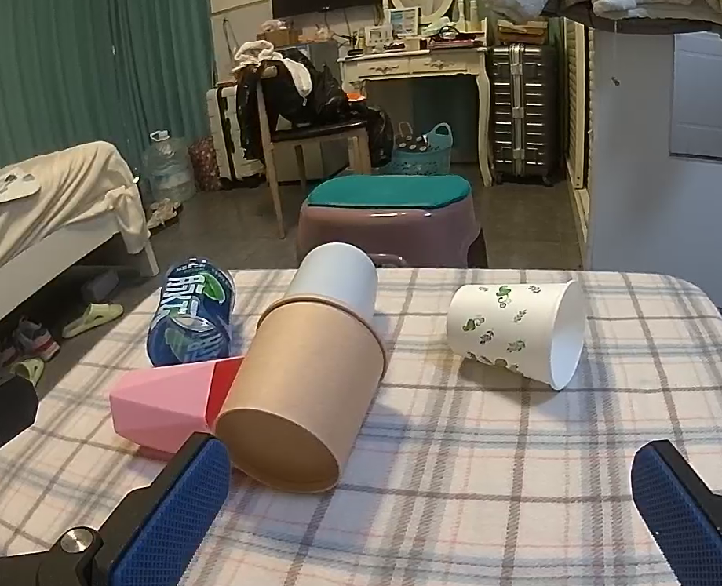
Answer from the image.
<question>Is the spot at <497, 28> at less than 3 meters from the camera?</question>
<answer>yes</answer>
<question>What distance is the spot at <562, 255> from the camera at in m?</question>
<answer>1.59</answer>
<question>Judging by depth only, is the spot at <34, 336> nearer to the viewer than the spot at <468, 330>?</question>
<answer>no</answer>
<question>Determine whether the spot at <79, 25> is located at a distance greater than 2 meters from the camera.</question>
<answer>yes</answer>
<question>How far is the spot at <217, 569> from where the picture was taken in m?</question>
<answer>0.22</answer>
<question>Looking at this photo, what's the depth of the spot at <227, 318> in m?</question>
<answer>0.39</answer>
